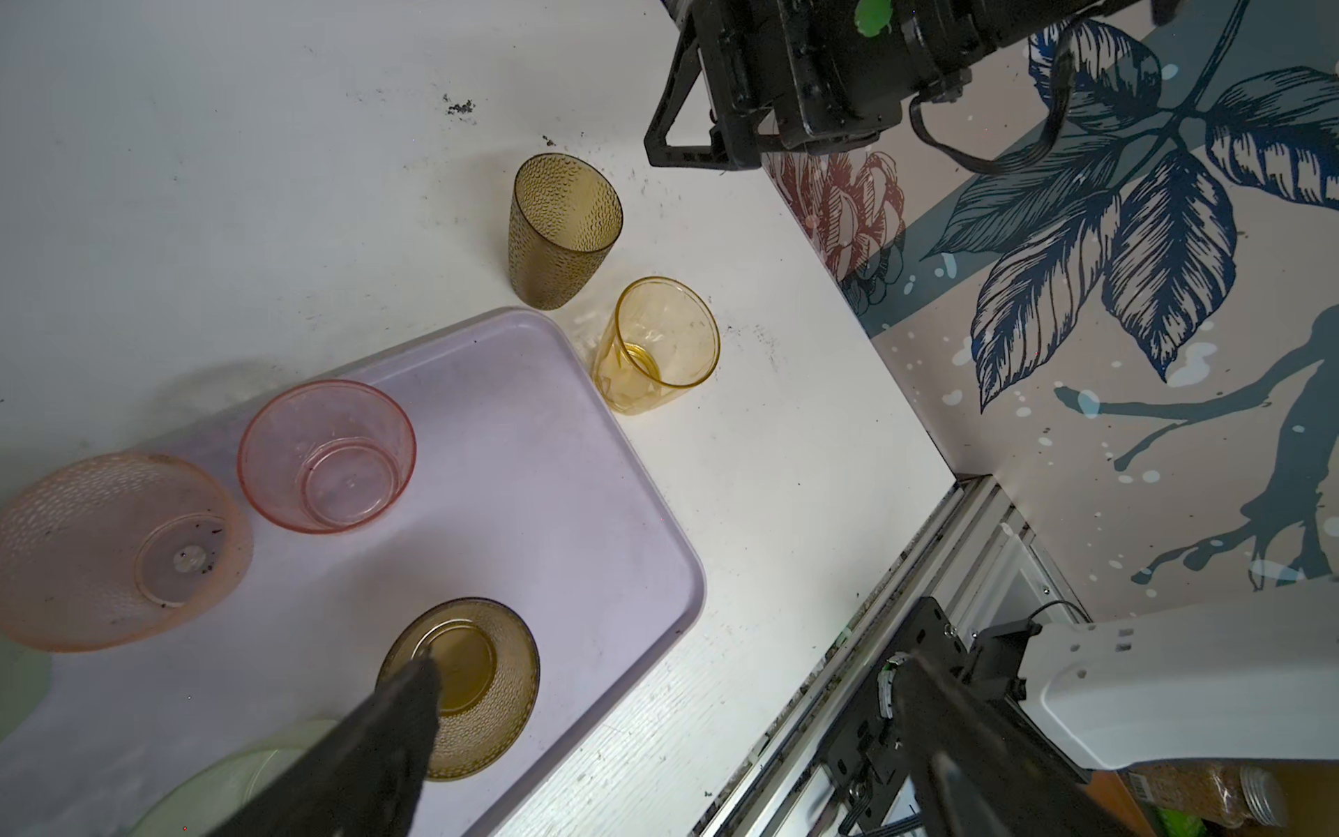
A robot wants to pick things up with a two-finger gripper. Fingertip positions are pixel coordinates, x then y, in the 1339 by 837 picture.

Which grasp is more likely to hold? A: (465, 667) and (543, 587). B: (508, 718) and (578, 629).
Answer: A

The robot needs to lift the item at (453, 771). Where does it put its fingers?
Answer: [[365, 684], [534, 603]]

